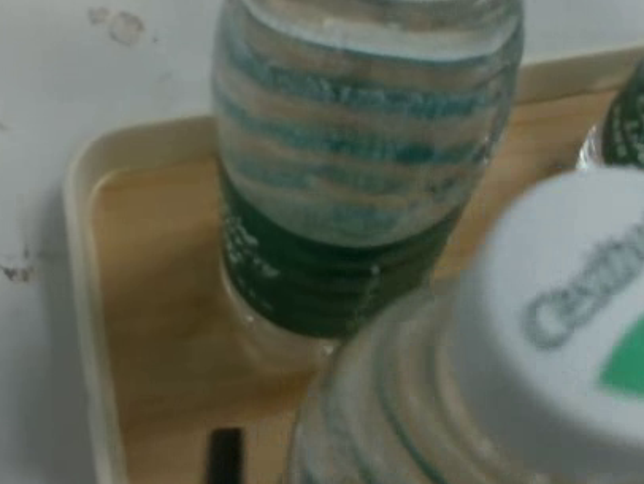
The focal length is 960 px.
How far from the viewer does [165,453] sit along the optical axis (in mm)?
277

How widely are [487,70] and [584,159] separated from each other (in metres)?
0.148

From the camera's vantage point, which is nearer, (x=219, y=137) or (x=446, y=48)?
(x=446, y=48)

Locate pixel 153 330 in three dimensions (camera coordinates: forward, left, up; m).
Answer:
(0.290, 0.052, -0.027)

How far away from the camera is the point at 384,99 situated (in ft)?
0.555

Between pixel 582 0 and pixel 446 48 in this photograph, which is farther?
pixel 582 0

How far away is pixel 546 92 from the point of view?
33.5 centimetres

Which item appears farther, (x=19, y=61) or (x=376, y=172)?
(x=19, y=61)

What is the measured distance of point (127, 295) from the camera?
0.964ft

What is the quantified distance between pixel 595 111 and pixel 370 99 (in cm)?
18.8

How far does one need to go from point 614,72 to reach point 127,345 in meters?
0.188

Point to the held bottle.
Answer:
[511, 453]

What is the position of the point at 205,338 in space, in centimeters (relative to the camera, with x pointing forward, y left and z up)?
(29.1, 3.6, -3.0)

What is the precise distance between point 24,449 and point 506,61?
181 millimetres

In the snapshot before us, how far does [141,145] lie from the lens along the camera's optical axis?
0.303 m

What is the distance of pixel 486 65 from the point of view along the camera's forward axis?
17.2cm

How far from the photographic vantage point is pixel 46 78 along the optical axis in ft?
1.064

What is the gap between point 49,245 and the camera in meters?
0.301
